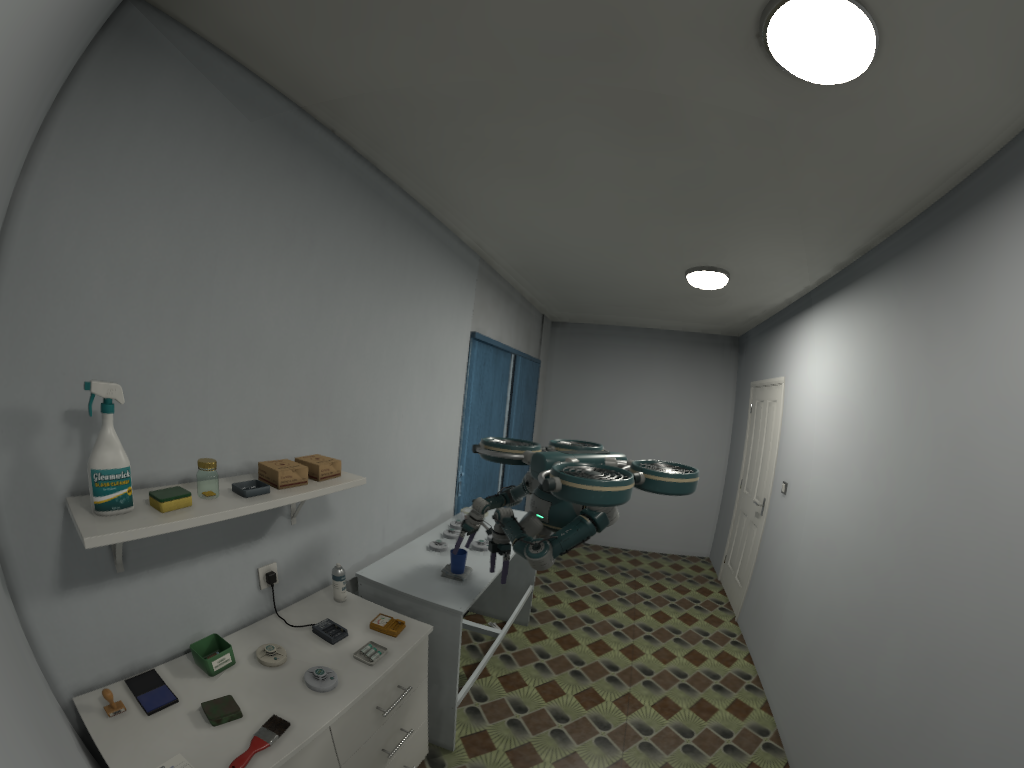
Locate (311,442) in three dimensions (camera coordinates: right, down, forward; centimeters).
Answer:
(-70.7, 20.6, 123.0)

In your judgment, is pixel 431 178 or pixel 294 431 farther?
pixel 431 178

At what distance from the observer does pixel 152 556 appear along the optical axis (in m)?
0.617

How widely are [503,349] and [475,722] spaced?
256.0cm

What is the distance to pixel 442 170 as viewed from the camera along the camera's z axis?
138.9 centimetres

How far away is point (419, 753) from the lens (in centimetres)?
107.6

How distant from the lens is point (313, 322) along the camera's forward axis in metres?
1.193

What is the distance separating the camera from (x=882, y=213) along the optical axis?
0.937m

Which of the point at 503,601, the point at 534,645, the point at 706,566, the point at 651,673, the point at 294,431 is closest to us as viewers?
the point at 294,431

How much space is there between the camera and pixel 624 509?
165.16 inches

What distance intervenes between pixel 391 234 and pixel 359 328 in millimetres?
451

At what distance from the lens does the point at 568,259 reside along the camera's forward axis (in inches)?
92.38

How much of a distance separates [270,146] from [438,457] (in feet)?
5.832

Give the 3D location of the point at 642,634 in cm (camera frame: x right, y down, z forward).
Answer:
(98.5, 189.0, 238.2)

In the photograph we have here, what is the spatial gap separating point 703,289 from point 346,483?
255.7 centimetres

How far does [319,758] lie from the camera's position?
1.864 feet

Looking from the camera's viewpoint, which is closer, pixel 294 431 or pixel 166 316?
pixel 166 316

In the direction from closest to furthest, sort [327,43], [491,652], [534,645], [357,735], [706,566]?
[327,43] < [357,735] < [491,652] < [534,645] < [706,566]

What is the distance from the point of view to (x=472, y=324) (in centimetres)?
246.6

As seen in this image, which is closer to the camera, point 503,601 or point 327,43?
point 327,43

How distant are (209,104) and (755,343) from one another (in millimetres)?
4156

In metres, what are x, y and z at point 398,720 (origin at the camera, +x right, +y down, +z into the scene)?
(-0.395, 1.172, 0.946)

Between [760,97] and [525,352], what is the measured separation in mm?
3089
